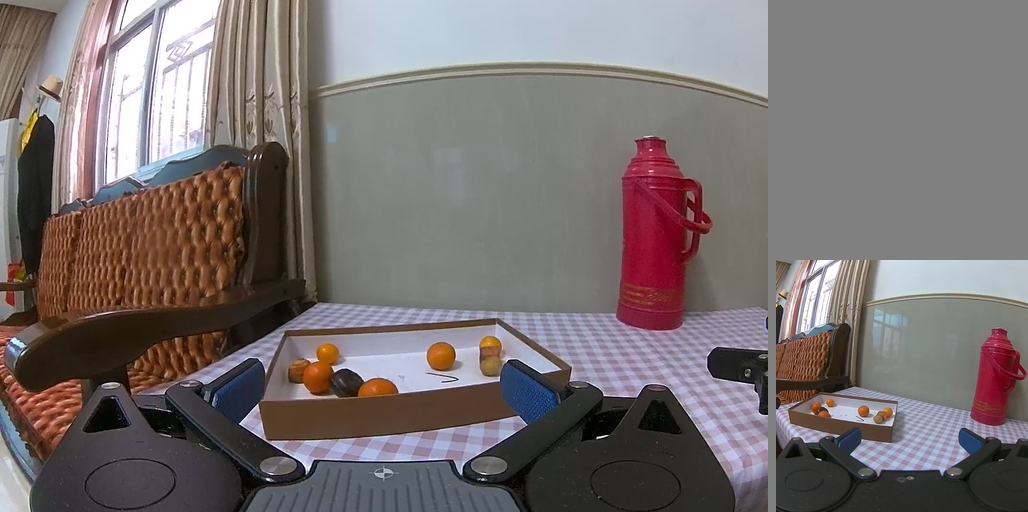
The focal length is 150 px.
(1) What is the depth value of the orange at (863, 410)? [centimetres] Number only.
Solution: 48
(2) Which of point (941, 374) and point (821, 295) is at the front, depth-wise?
Solution: point (941, 374)
(3) If you measured straight from the tall red thermos at (996, 379) to the orange at (863, 410) with a ruler, what would you get? [centimetres] Number only.
Solution: 47
(4) Give me the depth of the tall red thermos at (996, 379). [centimetres] Number only.
Solution: 46
(5) For point (822, 471) and point (1005, 307), which is farther from the camera?
Solution: point (1005, 307)
(6) For this image, determine the depth of point (992, 313). [centimetres] Number only.
Solution: 55
